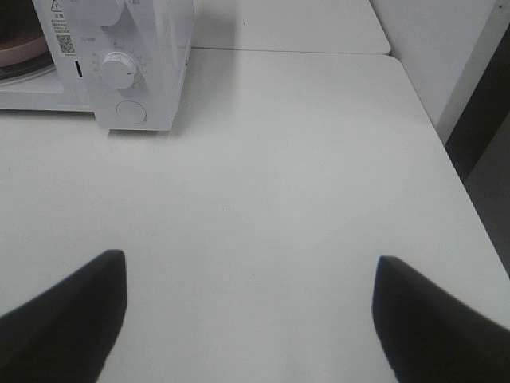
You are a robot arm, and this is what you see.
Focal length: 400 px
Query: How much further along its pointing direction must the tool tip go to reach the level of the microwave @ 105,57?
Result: Approx. 358 mm.
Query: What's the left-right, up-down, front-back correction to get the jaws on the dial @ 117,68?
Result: 142 mm to the left, 27 mm up and 349 mm forward in the hand's frame.
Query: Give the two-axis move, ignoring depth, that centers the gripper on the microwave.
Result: Roughly 156 mm to the left and 37 mm up.
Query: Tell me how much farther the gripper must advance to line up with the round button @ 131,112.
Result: 391 mm from the fingertips.
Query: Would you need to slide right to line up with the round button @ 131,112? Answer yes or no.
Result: no
